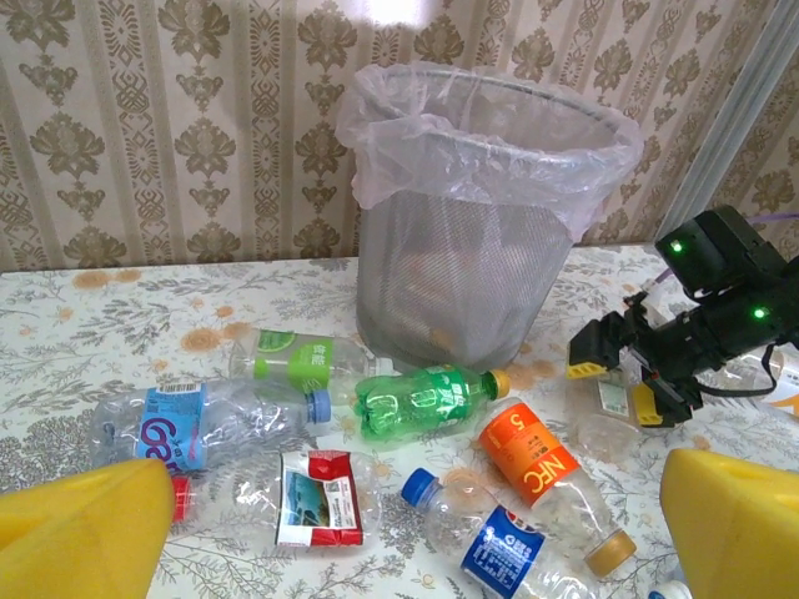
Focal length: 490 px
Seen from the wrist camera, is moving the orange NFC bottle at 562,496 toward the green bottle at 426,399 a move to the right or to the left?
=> left
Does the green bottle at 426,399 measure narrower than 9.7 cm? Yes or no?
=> Yes
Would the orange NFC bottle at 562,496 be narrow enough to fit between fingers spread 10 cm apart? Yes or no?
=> Yes
